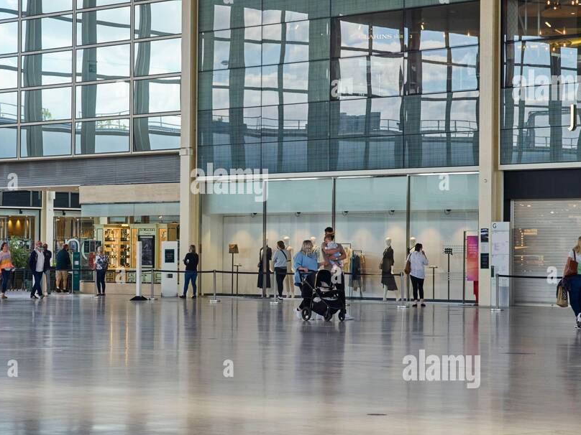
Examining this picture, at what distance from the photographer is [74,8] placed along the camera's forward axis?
44.4 meters

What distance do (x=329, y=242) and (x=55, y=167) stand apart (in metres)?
21.0

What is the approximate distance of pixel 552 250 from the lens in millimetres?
34709

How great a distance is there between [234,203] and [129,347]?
22836 millimetres

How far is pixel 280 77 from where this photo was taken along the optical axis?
3943 cm

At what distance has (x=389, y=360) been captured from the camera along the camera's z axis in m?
16.4

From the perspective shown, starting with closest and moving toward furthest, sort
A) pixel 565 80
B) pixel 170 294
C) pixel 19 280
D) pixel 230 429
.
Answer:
pixel 230 429, pixel 565 80, pixel 170 294, pixel 19 280

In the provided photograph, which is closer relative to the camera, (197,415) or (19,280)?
(197,415)

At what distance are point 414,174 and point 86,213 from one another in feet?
46.2

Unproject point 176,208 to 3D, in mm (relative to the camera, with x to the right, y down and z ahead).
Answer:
(-3937, -311, 42921)

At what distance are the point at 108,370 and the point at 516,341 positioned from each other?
8.49 metres

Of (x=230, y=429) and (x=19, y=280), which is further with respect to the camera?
(x=19, y=280)

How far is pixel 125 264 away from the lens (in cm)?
4523

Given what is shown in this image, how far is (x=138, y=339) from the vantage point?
20124 millimetres

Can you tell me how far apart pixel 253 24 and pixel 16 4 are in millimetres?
10812

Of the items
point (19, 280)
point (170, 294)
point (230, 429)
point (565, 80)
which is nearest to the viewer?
point (230, 429)

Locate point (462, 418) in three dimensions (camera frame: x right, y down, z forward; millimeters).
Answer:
(1436, 1679, 10491)

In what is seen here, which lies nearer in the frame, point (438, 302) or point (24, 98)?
point (438, 302)

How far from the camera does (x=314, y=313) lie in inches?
1175

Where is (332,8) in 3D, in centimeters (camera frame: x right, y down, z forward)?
(129, -644, 3848)

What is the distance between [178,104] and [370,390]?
3031 cm

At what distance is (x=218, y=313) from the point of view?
97.8 ft

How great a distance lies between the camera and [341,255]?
27135 mm
